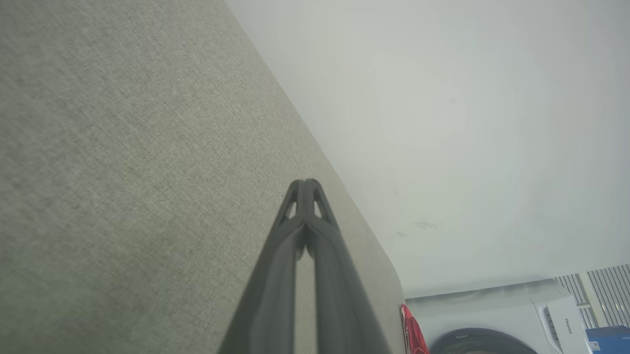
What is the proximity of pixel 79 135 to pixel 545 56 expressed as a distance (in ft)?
2.548

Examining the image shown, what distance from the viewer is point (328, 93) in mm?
613

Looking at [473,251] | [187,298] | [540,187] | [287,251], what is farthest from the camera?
[473,251]

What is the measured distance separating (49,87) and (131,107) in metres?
0.042

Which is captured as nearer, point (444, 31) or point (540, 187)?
point (444, 31)

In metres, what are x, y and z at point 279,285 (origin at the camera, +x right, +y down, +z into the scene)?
(-0.009, 0.030, 0.062)

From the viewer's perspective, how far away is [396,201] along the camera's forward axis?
80.0 centimetres

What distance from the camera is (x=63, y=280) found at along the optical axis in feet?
0.354

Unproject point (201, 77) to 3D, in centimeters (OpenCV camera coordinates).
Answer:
(-10.7, -8.6, 22.3)

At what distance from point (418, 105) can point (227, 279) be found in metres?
0.587

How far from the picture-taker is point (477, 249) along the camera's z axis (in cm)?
89.2

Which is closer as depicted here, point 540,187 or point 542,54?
point 542,54

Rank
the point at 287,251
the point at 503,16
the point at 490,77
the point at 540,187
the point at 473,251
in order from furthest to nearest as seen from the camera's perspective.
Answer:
the point at 473,251 → the point at 540,187 → the point at 490,77 → the point at 503,16 → the point at 287,251

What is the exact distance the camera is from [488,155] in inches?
25.97

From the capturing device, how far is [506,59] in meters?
0.518

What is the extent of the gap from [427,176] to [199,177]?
69.4cm

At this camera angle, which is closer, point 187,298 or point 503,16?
point 187,298

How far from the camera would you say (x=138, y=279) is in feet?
0.441

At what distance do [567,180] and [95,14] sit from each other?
3.428 feet

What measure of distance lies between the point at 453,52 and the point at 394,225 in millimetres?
582

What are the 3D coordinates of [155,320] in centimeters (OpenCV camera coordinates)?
(-9.4, 9.0, 13.6)

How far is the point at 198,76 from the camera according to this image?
22.0 cm

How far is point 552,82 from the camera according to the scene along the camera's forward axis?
53.0 cm
